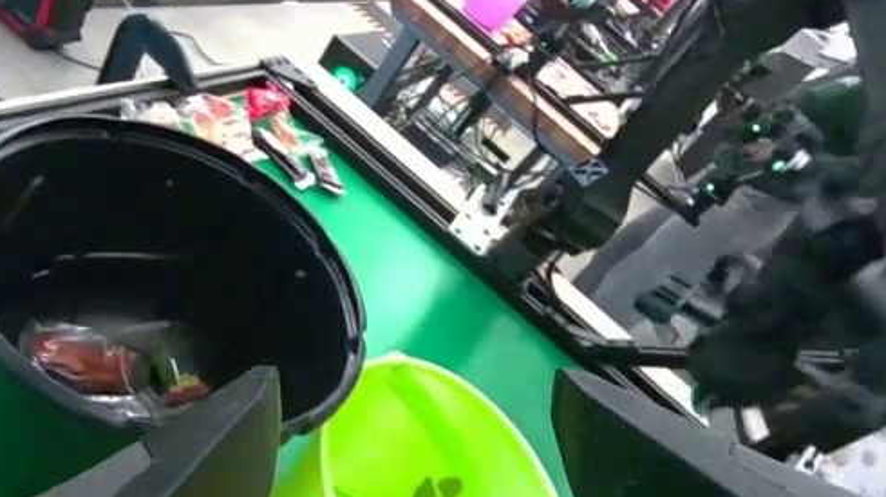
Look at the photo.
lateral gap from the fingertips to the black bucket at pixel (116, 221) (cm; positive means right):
-15.0
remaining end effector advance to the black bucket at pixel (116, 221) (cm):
21.9
